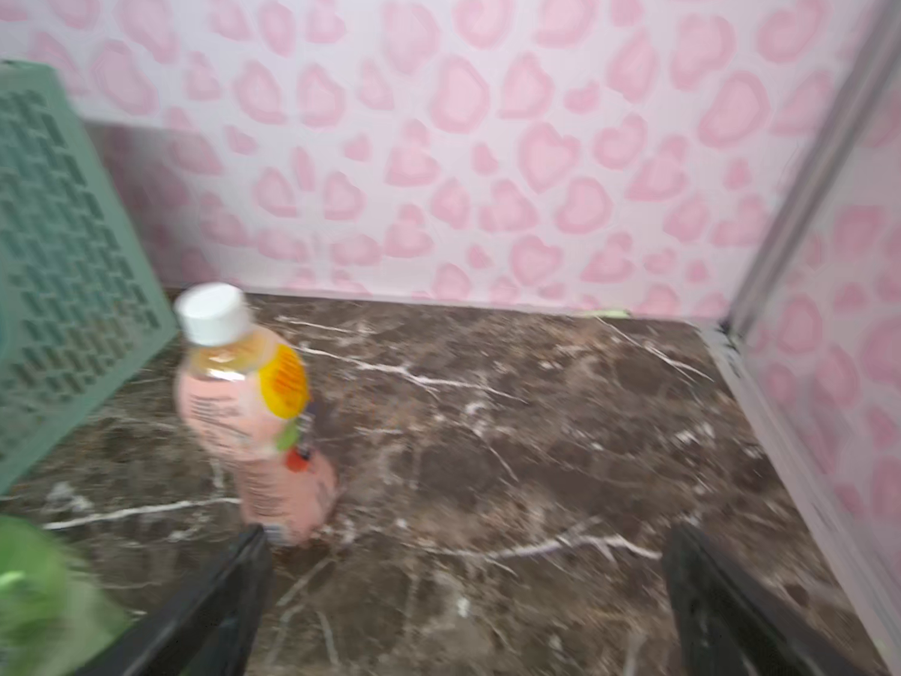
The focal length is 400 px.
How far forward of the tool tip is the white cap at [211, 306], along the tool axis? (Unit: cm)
The white cap at [211, 306] is 12.7 centimetres ahead.
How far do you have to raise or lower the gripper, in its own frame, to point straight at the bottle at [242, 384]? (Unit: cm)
Move the gripper 4.3 centimetres down.
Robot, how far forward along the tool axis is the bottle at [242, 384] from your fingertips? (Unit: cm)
Something like 12.0 centimetres.
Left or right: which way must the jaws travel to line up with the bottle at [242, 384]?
Left for the bottle at [242, 384].
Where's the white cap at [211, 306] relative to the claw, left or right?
Going by the photo, left.
